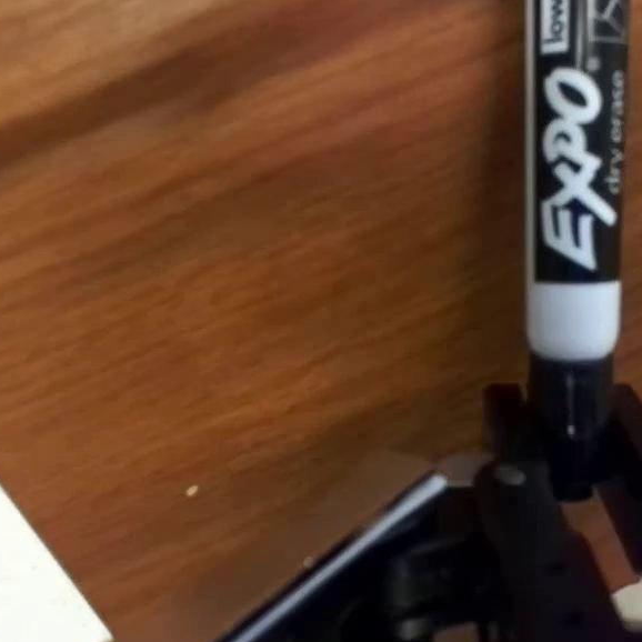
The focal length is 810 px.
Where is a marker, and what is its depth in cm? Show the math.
Pixel: (574, 260)
Edges: (527, 206), (622, 206)
Size in pixels = 622 - 527 = 95 px
Actual size ≈ 1.6 cm
Distance = focal length * actual size / size in pixels = 810 * 1.6 / 95 = 13.6 cm
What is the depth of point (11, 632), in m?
1.00
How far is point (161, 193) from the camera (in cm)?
15.1
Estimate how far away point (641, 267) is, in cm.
17.0
